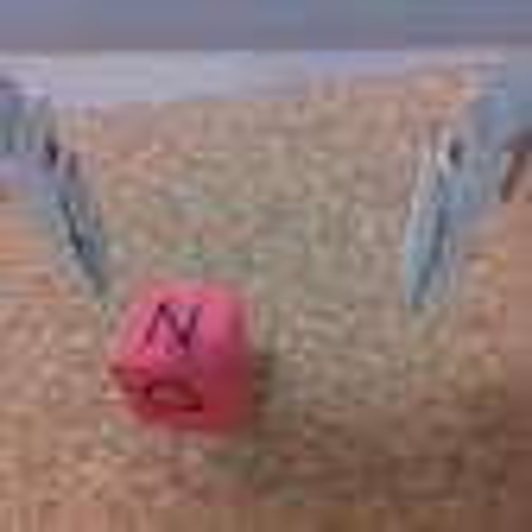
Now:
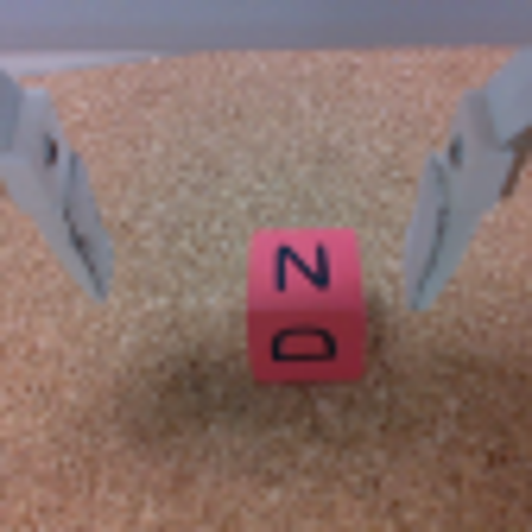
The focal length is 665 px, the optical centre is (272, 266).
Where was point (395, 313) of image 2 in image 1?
[287, 369]
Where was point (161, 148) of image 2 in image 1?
[137, 192]
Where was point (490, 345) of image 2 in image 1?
[364, 409]
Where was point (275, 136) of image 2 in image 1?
[241, 183]
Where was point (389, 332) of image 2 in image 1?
[275, 387]
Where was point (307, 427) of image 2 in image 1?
[170, 473]
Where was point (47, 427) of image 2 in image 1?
out of view
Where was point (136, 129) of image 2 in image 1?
[122, 172]
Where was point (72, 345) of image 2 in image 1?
[2, 375]
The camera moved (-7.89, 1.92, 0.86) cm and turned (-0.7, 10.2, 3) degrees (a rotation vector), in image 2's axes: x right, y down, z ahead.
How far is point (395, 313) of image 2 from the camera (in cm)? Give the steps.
Match in image 1: (287, 369)
Lens distortion: small
With the camera's turn undone = (287, 369) rotated by (0.7, -10.2, -3) degrees = (173, 364)
Shift in x = 173 − 395 = -222 px
Pixels from centre = 173 − 272 = -99 px
Depth = (focal length × move right − pixels from centre × move ahead) / shift = (665 × (-7.89) − (-99) × 0.86) / (-222) = (-5246.85 − (-85.14)) / (-222) = -5161.71 / (-222) = 23.3 cm
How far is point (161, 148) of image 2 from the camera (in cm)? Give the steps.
Match in image 1: (137, 192)
Lens distortion: small
With the camera's turn undone = (137, 192) rotated by (0.7, -10.2, -3) degrees = (3, 190)
Shift in x = 3 − 161 = -158 px
Pixels from centre = 3 − 272 = -269 px
Depth = (focal length × move right − pixels from centre × move ahead) / shift = (665 × (-7.89) − (-269) × 0.86) / (-158) = (-5246.85 − (-231.34)) / (-158) = -5015.51 / (-158) = 31.7 cm
